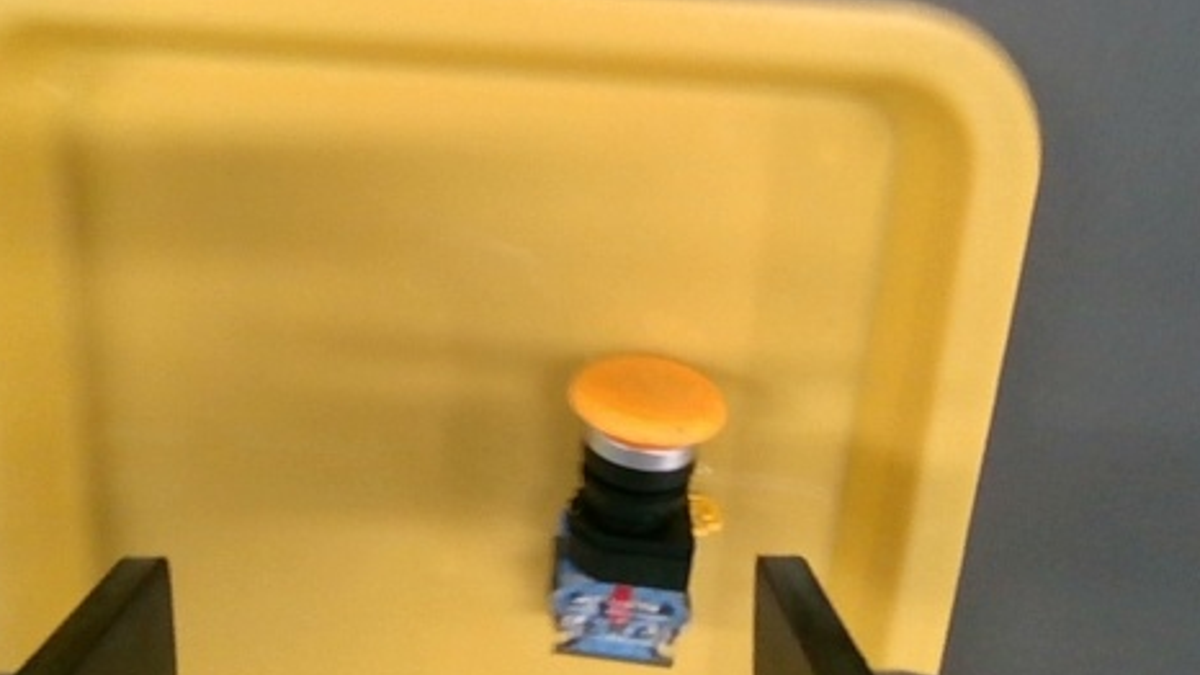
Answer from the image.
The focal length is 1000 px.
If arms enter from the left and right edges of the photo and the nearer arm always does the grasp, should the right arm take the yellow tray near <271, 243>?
no

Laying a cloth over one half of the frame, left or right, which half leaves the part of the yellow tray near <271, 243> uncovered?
right

